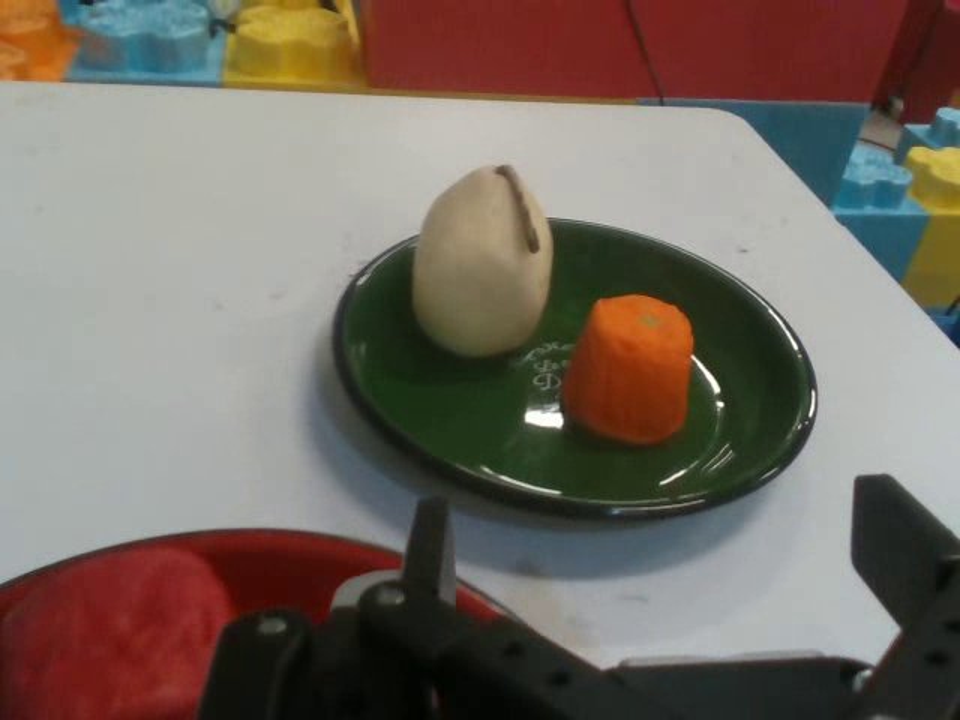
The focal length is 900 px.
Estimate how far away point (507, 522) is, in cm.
37.1
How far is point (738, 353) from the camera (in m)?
0.457
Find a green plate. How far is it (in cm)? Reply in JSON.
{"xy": [749, 377], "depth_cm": 44.5}
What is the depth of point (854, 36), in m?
1.032
